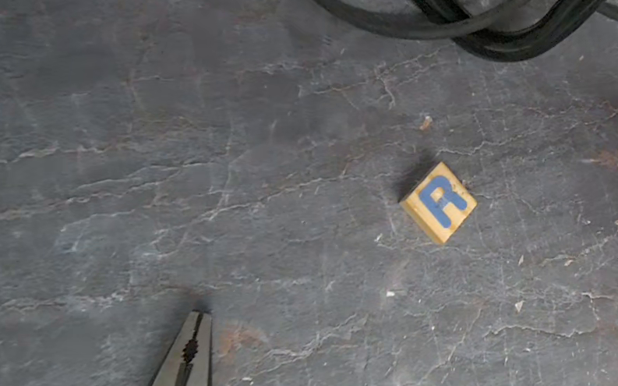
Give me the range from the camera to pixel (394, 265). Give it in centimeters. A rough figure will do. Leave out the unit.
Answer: 27
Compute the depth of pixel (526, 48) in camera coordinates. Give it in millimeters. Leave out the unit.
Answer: 270
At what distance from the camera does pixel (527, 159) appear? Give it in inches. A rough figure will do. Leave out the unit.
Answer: 12
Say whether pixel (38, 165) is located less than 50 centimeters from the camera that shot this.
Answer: yes
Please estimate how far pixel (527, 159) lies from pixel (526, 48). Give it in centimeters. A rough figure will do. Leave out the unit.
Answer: 6
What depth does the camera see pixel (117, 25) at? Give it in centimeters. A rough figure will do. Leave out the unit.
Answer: 28
